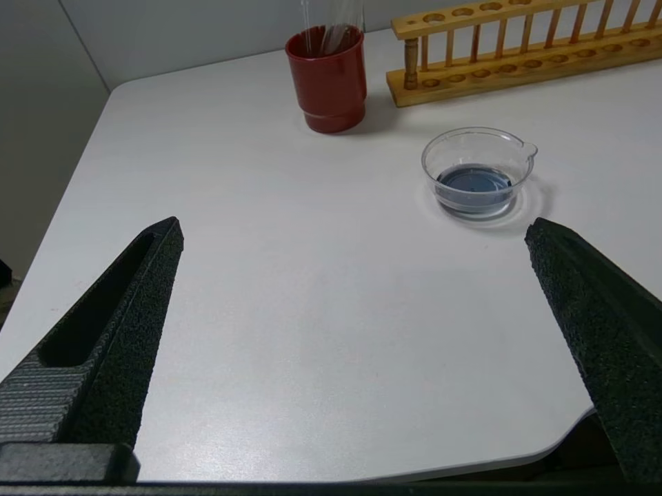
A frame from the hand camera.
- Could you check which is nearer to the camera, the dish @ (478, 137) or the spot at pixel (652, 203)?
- the spot at pixel (652, 203)
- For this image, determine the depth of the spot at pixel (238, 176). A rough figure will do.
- 46 centimetres
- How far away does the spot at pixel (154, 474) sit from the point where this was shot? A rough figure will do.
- 27 centimetres
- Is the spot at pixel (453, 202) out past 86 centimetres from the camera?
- no
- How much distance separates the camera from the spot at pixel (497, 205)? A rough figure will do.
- 37 centimetres
